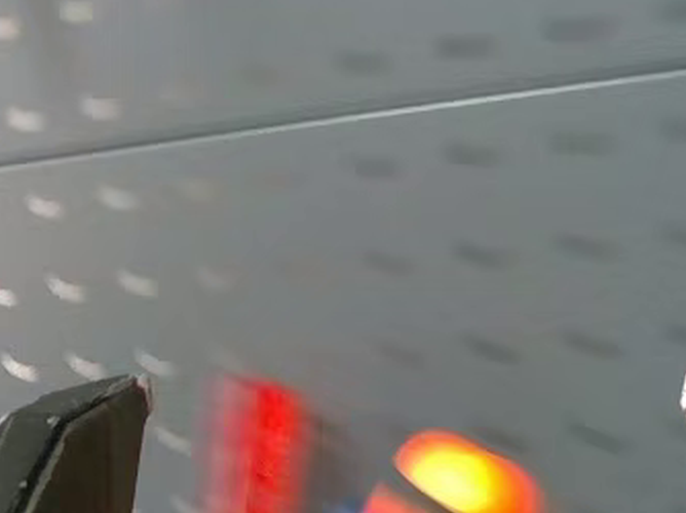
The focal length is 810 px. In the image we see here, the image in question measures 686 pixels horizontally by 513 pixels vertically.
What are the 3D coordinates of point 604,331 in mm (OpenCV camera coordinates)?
(71, 20, 217)

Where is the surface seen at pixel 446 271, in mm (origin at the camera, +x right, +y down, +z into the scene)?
(29, 5, 228)

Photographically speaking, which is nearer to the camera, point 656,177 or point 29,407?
point 29,407

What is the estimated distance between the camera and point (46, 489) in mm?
71

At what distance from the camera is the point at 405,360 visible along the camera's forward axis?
0.234 m

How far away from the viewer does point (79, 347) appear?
0.884 ft

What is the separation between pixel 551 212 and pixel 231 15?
0.104 m

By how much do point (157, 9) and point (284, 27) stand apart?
0.128 ft

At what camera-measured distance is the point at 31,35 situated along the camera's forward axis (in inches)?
9.95

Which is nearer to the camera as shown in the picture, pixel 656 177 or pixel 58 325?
pixel 656 177

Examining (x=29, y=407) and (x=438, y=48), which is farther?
(x=438, y=48)

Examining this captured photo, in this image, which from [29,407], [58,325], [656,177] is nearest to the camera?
[29,407]

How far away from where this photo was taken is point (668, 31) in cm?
20.2

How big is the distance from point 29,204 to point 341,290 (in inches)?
4.21

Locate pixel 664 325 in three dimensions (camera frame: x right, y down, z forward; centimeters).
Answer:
(8.5, 1.8, 21.3)

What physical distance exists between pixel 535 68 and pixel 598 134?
0.077 ft

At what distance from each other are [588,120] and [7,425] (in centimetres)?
17.2

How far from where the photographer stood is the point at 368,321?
0.237 m

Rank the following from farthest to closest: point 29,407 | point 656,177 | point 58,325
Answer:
1. point 58,325
2. point 656,177
3. point 29,407

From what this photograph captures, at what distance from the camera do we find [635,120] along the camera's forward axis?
20.8 centimetres

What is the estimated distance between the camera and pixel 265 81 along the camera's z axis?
0.235 m

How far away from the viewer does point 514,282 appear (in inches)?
8.78

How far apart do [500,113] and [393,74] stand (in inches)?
1.21
